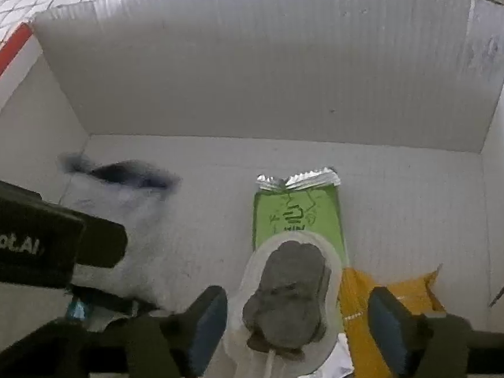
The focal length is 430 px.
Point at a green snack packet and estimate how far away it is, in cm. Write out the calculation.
Pixel: (298, 216)
Opposite edges: (252, 223), (340, 215)
Apparent size = √((340 − 252)² + (223 − 215)²) = 88 px
Physical size ≈ 4.5 cm
Distance = focal length × physical size / apparent size = 430 × 4.5 / 88 = 22.0 cm
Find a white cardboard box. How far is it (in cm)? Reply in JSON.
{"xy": [285, 81], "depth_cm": 22.9}
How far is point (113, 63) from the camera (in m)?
0.230
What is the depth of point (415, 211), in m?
0.235
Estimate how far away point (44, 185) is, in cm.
24.2
